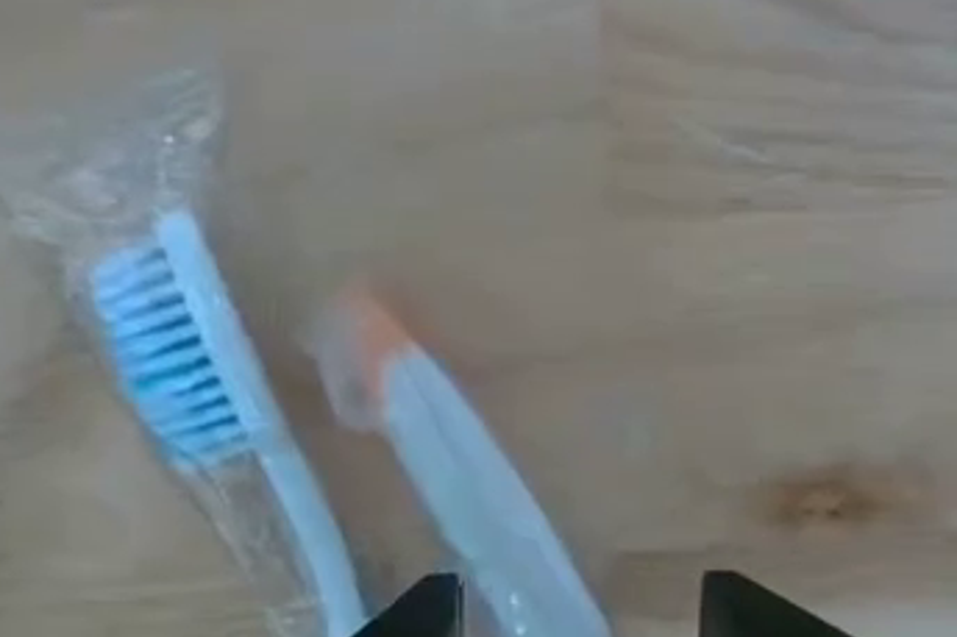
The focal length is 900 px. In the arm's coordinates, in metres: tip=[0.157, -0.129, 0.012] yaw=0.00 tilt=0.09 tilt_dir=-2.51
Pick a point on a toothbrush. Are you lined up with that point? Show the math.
Toothbrush: at (493, 521)
Where the gripper would land: (573, 514)
Error right in the picture ≈ -0.011 m
Error up in the picture ≈ -0.001 m
Picture right, in the arm's axes = (cos(yaw), sin(yaw)) = (cos(0.00), sin(0.00)) = (1.000, 0.000)
Picture up, in the arm's axes = (-sin(yaw), cos(yaw)) = (0.000, 1.000)
Move = error right × picture right + error up × picture up = -0.011 × (1.000, 0.000) + (-0.001) × (0.000, 1.000) = (-0.011, -0.001) m
Target = tip + move = (0.157, -0.129) + (-0.011, -0.001) = (0.146, -0.130) m
Length of the move = √((-0.011)² + (-0.001)²) = 0.011 m
Lined up (within 0.02 m)? 0.011 < 0.02, so yes
